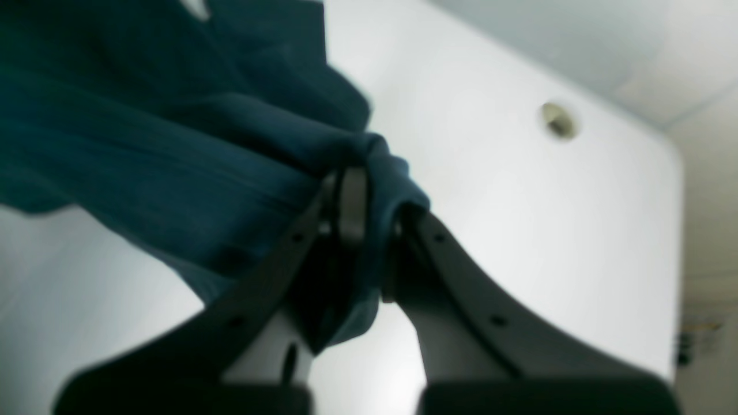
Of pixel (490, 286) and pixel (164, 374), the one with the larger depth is pixel (490, 286).
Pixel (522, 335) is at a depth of 5.4 cm.
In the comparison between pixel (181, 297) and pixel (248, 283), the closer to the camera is pixel (248, 283).
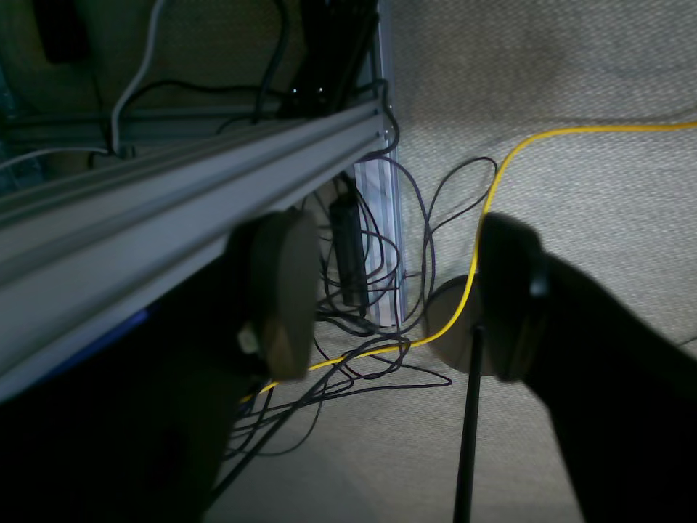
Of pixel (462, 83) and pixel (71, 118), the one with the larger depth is pixel (71, 118).
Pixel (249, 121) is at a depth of 73.4 cm.
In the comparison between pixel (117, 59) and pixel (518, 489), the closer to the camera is pixel (117, 59).
